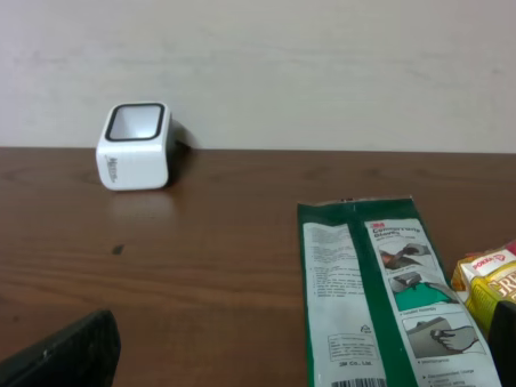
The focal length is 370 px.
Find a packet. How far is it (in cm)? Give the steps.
Position in the image: (392, 308)
Endpoints: (306, 312), (463, 303)
Apparent span = sqrt((463 - 306)^2 + (312 - 303)^2) = 157 px
Physical span: about 12.9 cm
Distance = focal length * physical span / apparent span = 370 * 12.9 / 157 = 30.4 cm
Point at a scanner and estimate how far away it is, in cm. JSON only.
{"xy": [137, 145], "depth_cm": 47.6}
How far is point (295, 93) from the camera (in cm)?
57.3
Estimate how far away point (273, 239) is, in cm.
41.1
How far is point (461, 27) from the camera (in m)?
0.522
